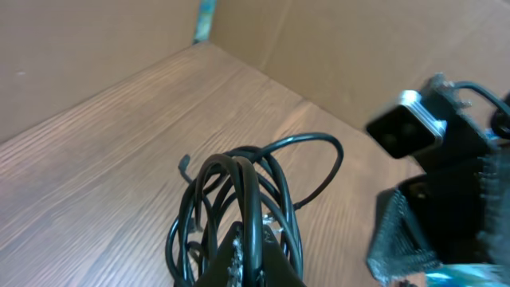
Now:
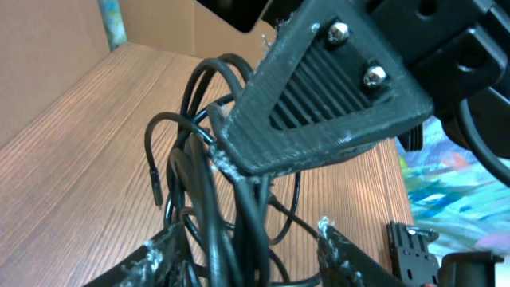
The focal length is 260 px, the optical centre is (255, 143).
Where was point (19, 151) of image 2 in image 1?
[101, 106]
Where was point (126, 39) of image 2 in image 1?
[207, 38]
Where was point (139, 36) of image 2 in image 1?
[219, 37]
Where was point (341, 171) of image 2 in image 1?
[368, 217]
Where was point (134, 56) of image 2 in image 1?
[210, 54]
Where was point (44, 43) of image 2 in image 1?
[151, 24]
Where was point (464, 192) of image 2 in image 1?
[470, 280]
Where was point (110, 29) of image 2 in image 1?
[197, 26]
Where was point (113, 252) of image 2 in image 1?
[158, 219]
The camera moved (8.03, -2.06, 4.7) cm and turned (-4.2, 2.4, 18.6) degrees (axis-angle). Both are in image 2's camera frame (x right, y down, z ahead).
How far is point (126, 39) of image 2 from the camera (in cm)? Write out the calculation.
Same point in image 1: (207, 38)
Lens distortion: small
Without the rotation = (207, 38) rotated by (4.2, -2.4, -18.6) degrees = (159, 38)
Parallax in x = 159 - 126 = 33 px
Pixels from centre = 159 - 255 = -96 px
Depth = (focal length * move right - pixels from centre * move ahead) / parallax = (260 * 8.03 - (-96) * 4.7) / 33 = (2087.8 - (-451.2)) / 33 = 2539 / 33 = 76.9 cm
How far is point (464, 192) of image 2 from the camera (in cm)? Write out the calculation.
Same point in image 1: (470, 280)
Lens distortion: small
Without the rotation = (470, 280) rotated by (4.2, -2.4, -18.6) degrees = (475, 184)
Parallax in x = 475 - 464 = 11 px
Pixels from centre = 475 - 255 = 220 px
Depth = (focal length * move right - pixels from centre * move ahead) / parallax = (260 * 8.03 - 220 * 4.7) / 11 = (2087.8 - 1034) / 11 = 1053.8 / 11 = 95.8 cm
